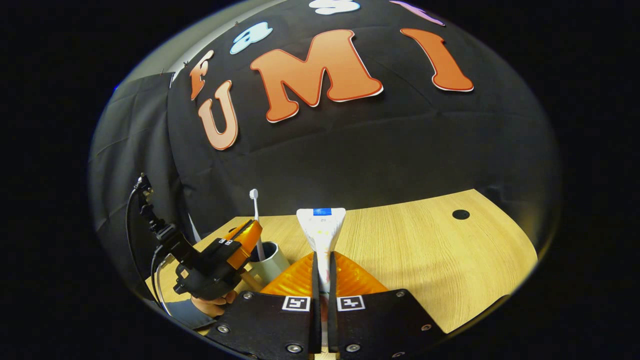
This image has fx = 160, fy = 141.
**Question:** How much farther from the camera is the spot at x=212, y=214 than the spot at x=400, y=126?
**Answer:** Roughly 29.5 cm.

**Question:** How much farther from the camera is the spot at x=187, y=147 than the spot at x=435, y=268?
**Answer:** Roughly 40.4 cm.

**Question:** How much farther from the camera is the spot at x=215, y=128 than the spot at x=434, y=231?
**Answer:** Roughly 26.7 cm.

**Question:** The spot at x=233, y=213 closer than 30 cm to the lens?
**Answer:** no

